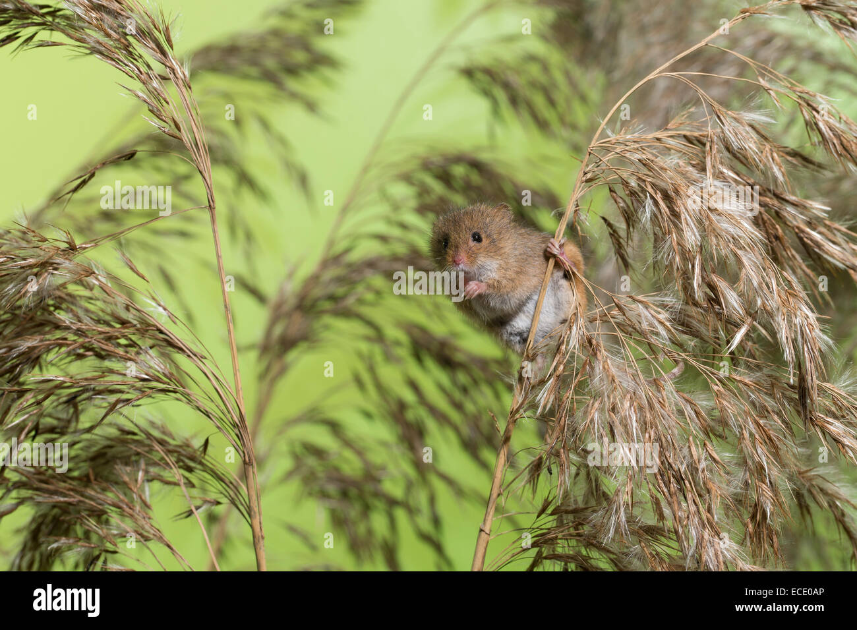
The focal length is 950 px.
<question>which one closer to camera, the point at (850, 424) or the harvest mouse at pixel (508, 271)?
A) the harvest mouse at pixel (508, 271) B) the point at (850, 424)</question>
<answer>B</answer>
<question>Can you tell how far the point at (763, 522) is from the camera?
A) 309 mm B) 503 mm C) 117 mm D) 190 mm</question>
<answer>D</answer>
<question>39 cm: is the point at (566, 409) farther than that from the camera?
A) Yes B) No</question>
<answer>B</answer>
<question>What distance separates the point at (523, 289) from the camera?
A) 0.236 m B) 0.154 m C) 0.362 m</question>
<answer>A</answer>
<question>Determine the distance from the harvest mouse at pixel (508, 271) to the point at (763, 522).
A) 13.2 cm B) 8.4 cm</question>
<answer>B</answer>
